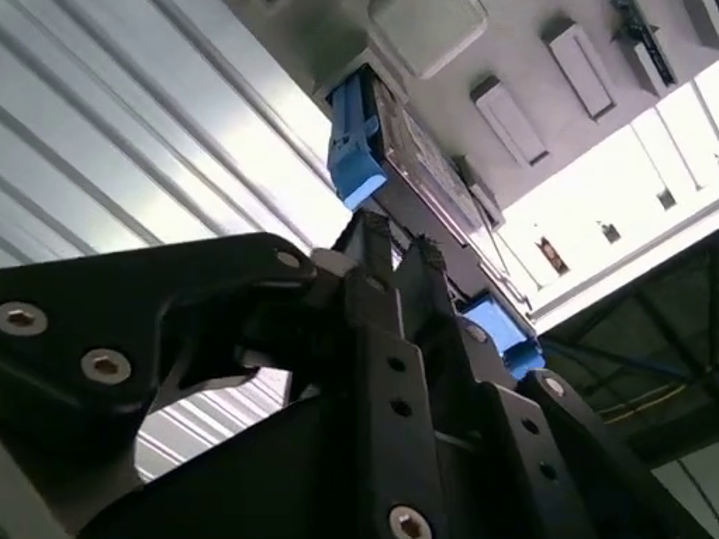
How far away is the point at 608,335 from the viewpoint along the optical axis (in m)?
1.415

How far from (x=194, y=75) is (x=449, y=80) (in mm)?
145

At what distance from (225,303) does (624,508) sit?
0.255 feet

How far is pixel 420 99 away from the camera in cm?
32.1

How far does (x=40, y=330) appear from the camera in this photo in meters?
0.069

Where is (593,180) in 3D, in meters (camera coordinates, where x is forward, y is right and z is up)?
(0.361, 0.150, 0.057)

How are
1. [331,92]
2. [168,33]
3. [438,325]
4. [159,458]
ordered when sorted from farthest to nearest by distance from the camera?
1. [159,458]
2. [168,33]
3. [331,92]
4. [438,325]

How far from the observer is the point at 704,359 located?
120.8cm

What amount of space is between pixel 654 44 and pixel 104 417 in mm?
313

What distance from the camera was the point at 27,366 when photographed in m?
0.064

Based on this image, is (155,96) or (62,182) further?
(62,182)

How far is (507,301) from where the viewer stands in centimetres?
21.8

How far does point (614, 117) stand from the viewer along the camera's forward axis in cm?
32.9

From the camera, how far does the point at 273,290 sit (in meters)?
0.102

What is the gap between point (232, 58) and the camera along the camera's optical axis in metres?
0.316

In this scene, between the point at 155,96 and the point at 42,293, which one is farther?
the point at 155,96

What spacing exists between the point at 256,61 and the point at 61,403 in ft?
0.940

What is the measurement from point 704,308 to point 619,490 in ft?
4.899

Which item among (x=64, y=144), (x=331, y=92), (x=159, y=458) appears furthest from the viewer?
(x=159, y=458)

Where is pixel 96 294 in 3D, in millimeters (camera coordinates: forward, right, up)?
(79, -38, -4)

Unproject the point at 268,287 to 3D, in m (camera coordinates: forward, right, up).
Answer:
(0.102, -0.017, -0.003)

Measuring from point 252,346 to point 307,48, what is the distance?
243mm

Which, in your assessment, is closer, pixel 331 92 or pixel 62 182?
pixel 331 92
